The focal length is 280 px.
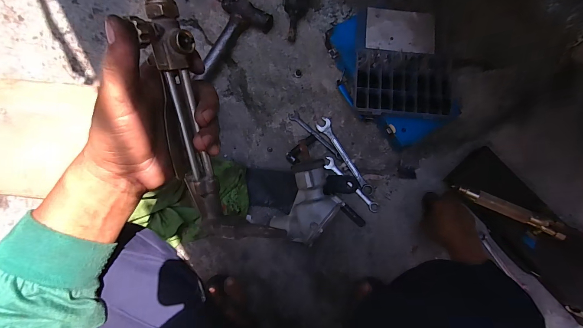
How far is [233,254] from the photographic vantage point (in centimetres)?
63.1

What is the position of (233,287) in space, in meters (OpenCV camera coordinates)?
(-0.122, 0.266, 0.611)

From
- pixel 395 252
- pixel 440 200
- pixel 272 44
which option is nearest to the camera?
pixel 440 200

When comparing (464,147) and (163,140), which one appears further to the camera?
(464,147)

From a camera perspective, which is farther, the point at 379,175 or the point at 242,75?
the point at 242,75

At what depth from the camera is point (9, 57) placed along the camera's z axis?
30.53 inches

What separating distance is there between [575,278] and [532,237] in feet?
0.417

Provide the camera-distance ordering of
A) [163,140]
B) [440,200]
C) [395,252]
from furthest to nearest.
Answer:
[395,252]
[440,200]
[163,140]

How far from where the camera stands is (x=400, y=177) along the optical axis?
0.643 meters

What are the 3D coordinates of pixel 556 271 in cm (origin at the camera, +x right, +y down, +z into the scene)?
(57.3, 23.3, 57.4)

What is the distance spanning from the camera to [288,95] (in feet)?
2.213

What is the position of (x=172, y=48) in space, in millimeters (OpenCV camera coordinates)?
(-95, -93, 235)

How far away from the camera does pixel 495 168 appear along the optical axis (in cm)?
60.6

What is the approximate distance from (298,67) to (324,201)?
0.335m

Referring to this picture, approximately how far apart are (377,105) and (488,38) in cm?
38.0

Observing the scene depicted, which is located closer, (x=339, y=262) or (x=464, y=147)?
(x=339, y=262)

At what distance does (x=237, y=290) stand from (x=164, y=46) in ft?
1.724

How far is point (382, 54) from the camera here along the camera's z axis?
1.927 feet

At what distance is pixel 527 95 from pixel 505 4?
0.215m

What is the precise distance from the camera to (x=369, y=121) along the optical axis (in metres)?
0.632

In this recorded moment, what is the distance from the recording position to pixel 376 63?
576 mm

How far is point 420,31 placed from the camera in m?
0.626

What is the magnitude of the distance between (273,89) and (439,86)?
0.361 m
